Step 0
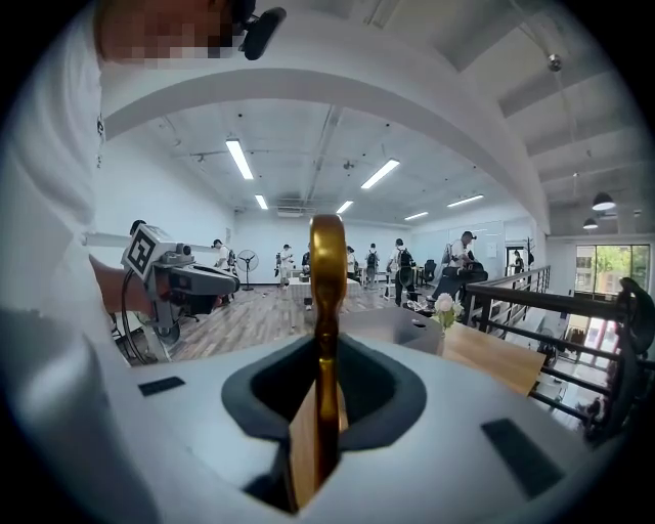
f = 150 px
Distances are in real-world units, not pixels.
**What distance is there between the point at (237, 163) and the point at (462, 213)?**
6.54 metres.

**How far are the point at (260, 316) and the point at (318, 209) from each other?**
4.27 metres.

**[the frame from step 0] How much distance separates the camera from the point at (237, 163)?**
2.14 metres.

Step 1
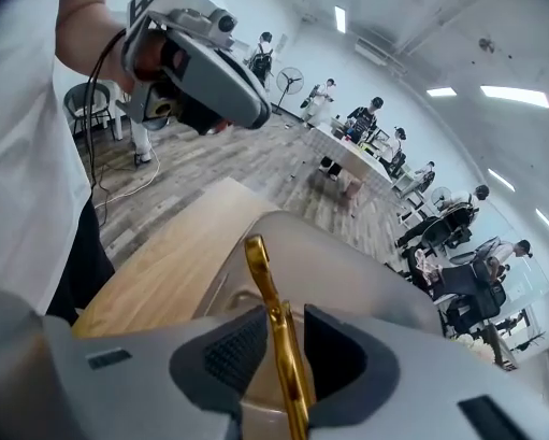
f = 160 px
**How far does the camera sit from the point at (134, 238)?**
0.98 metres.

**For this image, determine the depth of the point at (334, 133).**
1.90 metres.

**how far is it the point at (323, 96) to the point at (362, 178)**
3.40 metres.

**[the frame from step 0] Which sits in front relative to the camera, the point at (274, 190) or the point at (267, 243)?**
The point at (274, 190).

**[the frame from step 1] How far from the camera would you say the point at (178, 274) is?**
0.30 metres.

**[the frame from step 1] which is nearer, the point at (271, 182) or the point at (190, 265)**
The point at (190, 265).

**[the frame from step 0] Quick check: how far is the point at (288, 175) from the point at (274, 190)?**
1.00 metres.

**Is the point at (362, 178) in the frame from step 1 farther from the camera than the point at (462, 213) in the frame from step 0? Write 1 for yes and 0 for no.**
0

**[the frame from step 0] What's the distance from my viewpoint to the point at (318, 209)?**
5.64 metres.

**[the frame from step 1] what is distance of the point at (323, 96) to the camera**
3.72 metres.

